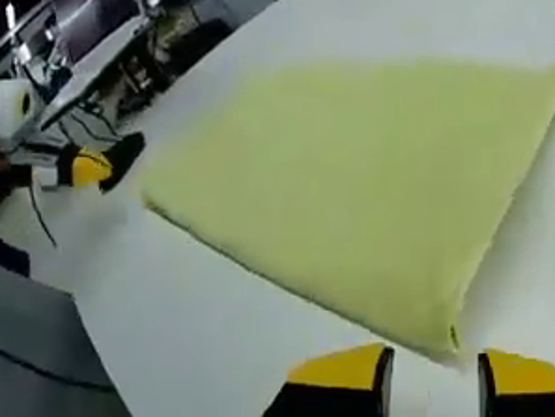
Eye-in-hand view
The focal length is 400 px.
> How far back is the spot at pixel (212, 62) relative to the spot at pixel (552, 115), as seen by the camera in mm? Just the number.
519
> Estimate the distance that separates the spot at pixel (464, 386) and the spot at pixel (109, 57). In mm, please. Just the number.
810
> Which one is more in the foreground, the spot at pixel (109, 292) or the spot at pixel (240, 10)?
spot at pixel (109, 292)
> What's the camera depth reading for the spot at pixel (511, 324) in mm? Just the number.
142
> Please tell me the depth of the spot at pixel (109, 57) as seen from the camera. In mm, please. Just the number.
719
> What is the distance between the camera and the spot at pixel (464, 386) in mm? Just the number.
138
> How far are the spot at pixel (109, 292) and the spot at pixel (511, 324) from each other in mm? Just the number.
343
